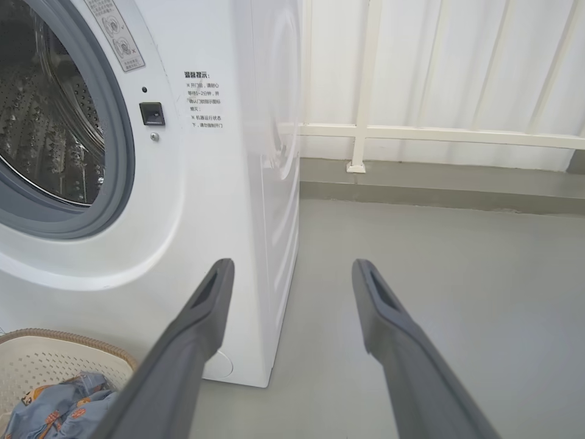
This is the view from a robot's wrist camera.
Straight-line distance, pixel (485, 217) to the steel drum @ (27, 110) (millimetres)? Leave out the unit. 1229
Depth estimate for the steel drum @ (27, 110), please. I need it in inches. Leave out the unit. 19.6
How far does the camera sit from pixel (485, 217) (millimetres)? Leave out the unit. 1005
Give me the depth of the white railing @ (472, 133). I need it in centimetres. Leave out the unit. 100.7
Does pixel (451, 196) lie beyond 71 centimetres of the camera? yes
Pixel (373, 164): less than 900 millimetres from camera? no
